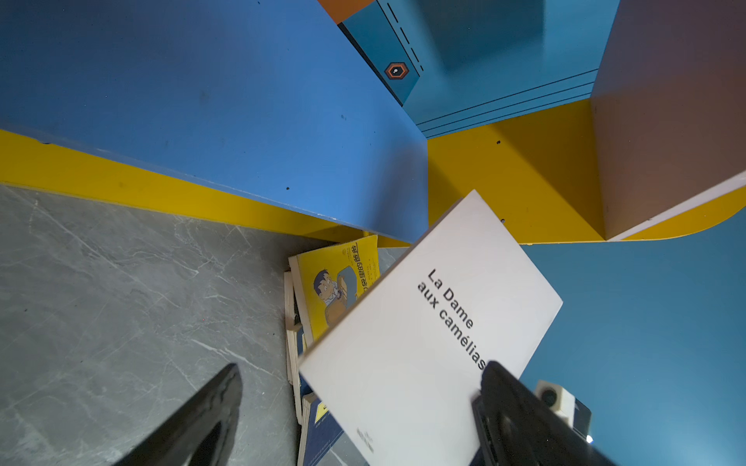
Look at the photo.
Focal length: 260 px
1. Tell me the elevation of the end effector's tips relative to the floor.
25.7cm
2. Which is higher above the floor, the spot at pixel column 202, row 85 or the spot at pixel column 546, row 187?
The spot at pixel column 546, row 187
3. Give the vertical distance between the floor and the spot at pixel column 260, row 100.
14.4cm
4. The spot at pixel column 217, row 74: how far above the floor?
14.3cm
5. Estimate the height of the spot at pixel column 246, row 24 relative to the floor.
14.4cm
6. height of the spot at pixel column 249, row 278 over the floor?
0.0cm
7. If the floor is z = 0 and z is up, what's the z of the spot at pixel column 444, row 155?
17.8cm
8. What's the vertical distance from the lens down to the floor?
31.2cm
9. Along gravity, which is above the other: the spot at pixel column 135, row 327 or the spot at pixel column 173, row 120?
The spot at pixel column 173, row 120
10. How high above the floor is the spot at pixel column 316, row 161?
14.4cm
